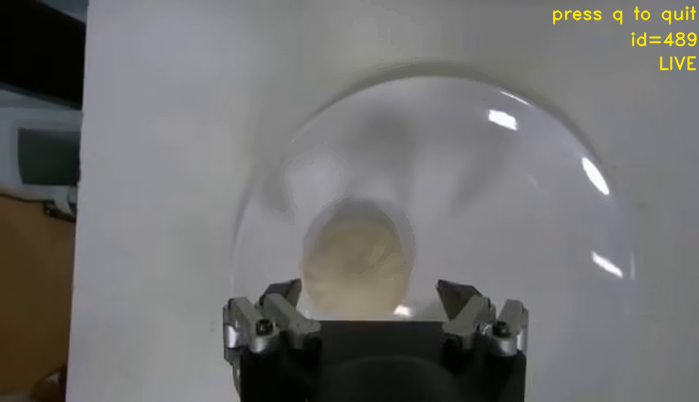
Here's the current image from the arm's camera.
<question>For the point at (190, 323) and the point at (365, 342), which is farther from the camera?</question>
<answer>the point at (190, 323)</answer>
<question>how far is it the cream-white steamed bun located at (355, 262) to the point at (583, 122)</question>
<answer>about 0.224 meters</answer>
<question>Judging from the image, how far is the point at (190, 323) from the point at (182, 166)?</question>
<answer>about 0.126 meters</answer>
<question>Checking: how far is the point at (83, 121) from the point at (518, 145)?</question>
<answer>about 0.349 meters</answer>
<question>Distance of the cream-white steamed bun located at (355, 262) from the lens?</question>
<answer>about 0.279 meters</answer>
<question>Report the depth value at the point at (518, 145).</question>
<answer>about 0.279 meters</answer>
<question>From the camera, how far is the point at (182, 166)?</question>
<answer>about 0.287 meters</answer>
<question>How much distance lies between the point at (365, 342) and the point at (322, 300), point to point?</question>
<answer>about 0.132 meters</answer>
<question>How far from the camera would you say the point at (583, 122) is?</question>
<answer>about 0.299 meters</answer>
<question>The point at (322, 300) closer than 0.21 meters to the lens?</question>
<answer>no</answer>
